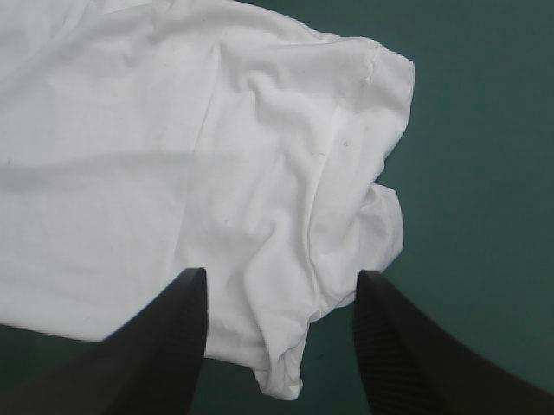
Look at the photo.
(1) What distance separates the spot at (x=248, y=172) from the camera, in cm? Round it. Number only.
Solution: 37
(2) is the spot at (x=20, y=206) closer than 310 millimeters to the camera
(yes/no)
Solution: No.
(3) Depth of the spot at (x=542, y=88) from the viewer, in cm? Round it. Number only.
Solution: 35
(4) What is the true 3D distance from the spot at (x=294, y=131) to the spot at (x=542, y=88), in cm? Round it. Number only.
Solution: 20
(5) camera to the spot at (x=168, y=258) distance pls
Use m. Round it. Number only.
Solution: 0.36
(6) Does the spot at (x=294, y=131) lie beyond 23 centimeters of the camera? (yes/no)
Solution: Yes.
